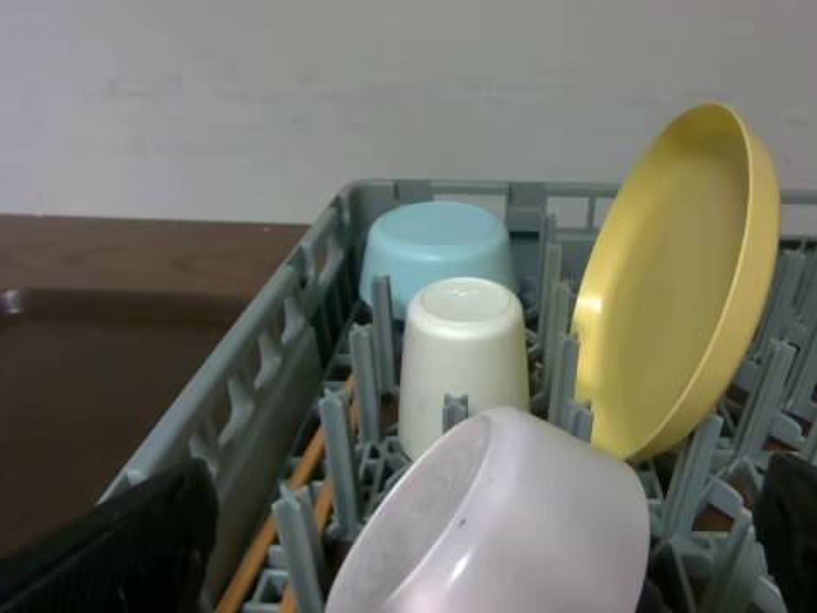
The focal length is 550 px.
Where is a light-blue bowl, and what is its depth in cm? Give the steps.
Pixel: (438, 240)
Endpoints: (362, 272), (508, 237)
Size in pixels = sqrt((508 - 362)^2 + (272 - 237)^2) = 150 px
Physical size ≈ 10.2 cm
Distance = focal length * physical size / size in pixels = 550 * 10.2 / 150 = 37.4 cm
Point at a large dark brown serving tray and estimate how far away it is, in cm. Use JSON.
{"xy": [67, 363], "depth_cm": 40.2}
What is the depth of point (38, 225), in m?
0.620
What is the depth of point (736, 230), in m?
0.245
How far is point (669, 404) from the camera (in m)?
0.262
